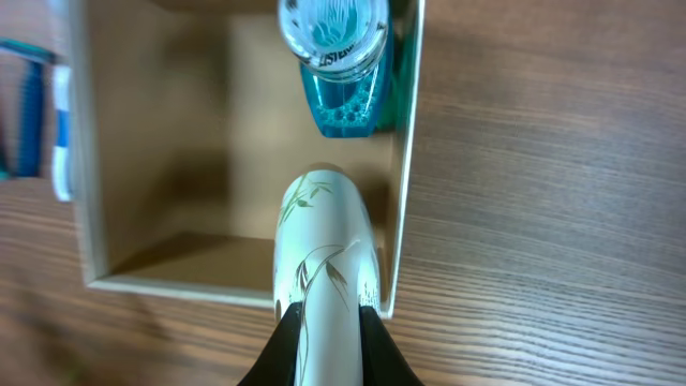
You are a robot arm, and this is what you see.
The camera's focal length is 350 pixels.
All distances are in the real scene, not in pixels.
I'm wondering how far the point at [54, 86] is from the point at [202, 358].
Roughly 27.8 centimeters

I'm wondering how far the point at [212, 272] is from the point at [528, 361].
Roughly 27.9 centimeters

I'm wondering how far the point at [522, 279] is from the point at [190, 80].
Roughly 31.9 centimeters

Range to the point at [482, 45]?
Roughly 25.6 centimeters

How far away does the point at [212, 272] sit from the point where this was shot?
Roughly 24.2 centimeters

